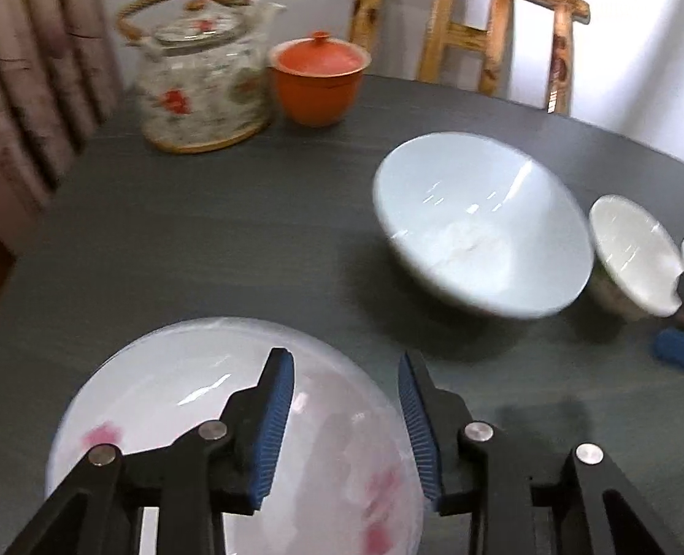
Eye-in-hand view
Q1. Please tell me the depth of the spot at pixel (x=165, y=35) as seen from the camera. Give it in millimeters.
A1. 236 millimeters

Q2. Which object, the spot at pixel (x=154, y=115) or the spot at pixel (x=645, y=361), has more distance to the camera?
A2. the spot at pixel (x=154, y=115)

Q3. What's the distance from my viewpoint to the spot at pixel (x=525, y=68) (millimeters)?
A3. 541 millimeters

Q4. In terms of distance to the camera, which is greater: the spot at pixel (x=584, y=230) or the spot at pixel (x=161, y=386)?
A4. the spot at pixel (x=584, y=230)

